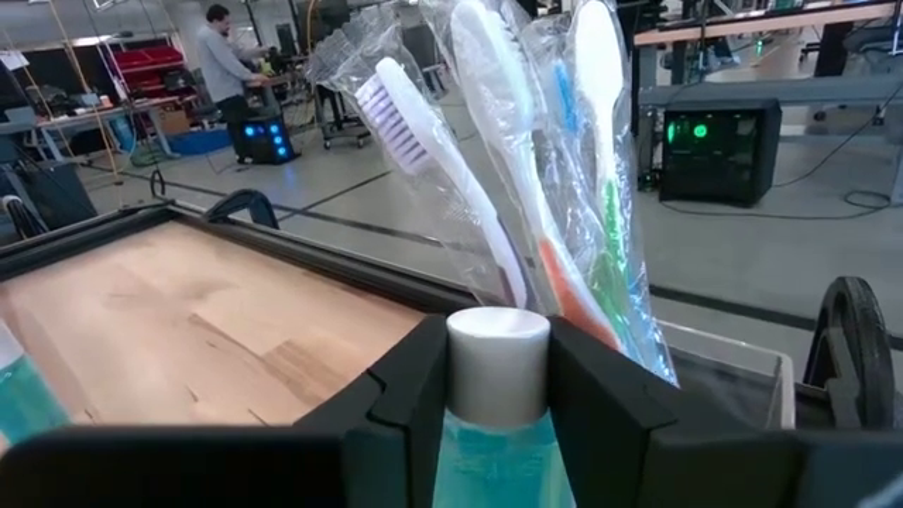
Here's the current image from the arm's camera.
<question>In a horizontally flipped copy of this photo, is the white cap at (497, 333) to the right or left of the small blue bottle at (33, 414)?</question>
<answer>Left</answer>
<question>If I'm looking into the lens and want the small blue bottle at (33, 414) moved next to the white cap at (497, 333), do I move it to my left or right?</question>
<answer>Left</answer>
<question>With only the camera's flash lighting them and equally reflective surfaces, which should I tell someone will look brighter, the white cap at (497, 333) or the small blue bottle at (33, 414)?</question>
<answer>The white cap</answer>
